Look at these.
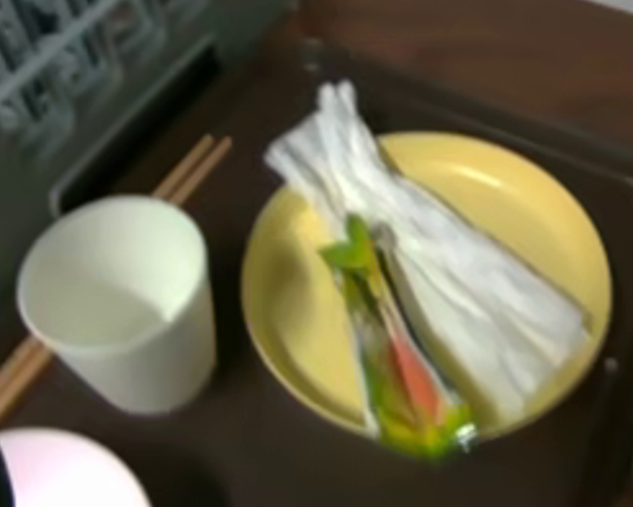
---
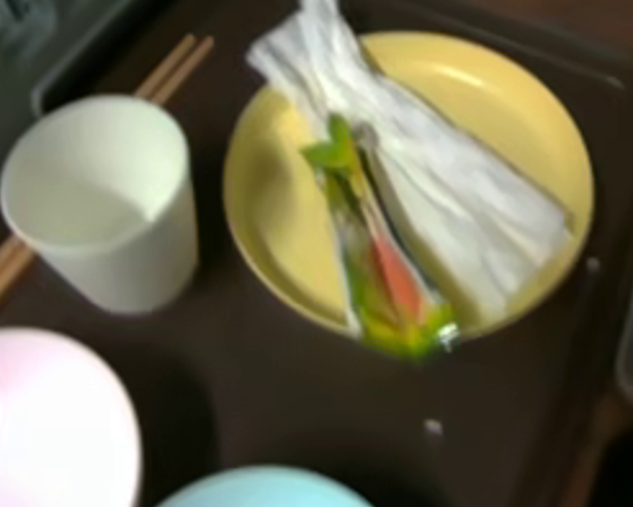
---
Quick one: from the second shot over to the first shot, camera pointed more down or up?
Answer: Up.
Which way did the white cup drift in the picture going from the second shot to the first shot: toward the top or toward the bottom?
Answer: Toward the bottom.
